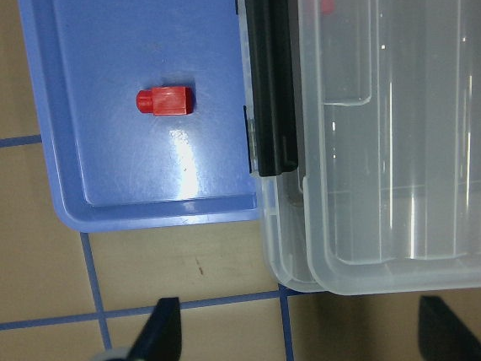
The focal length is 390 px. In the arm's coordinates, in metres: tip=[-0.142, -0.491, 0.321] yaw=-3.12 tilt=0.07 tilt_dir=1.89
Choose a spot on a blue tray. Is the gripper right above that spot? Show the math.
Blue tray: pixel (109, 201)
Spot straight below the gripper: (283, 199)
Offset right in the picture ≈ -0.203 m
Offset up in the picture ≈ -0.047 m
Picture right, in the arm's axes = (cos(yaw), sin(yaw)) = (cos(-3.12), sin(-3.12)) = (-1.000, -0.022)
Picture up, in the arm's axes = (-sin(yaw), cos(yaw)) = (0.022, -1.000)
Move = offset right × picture right + offset up × picture up = -0.203 × (-1.000, -0.022) + (-0.047) × (0.022, -1.000) = (0.202, 0.051) m
Target = tip + move = (-0.142, -0.491) + (0.202, 0.051) = (0.060, -0.440) m
Distance to move = √(0.202² + 0.051²) = 0.208 m
Lined up (within 0.02 m)? 0.208 ≥ 0.02, so no
